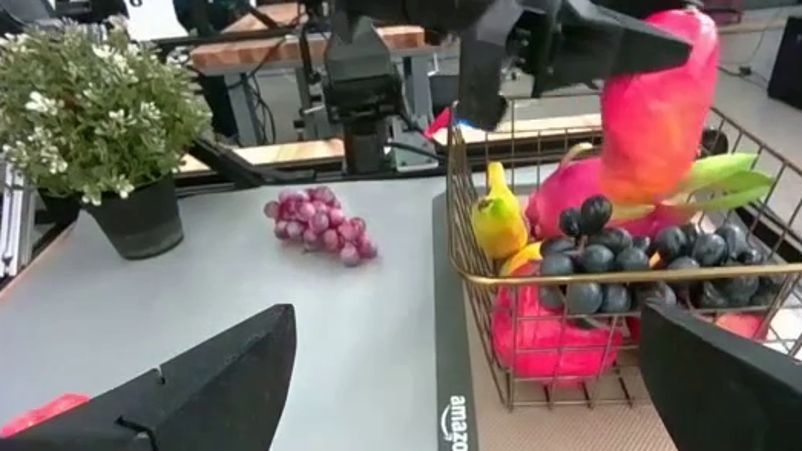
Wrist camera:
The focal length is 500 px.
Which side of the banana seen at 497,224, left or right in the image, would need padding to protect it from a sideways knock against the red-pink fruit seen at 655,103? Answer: right
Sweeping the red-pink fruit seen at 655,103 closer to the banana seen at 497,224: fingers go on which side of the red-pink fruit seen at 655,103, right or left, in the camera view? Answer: right
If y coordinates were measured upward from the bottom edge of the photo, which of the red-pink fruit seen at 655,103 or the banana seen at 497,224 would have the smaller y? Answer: the banana
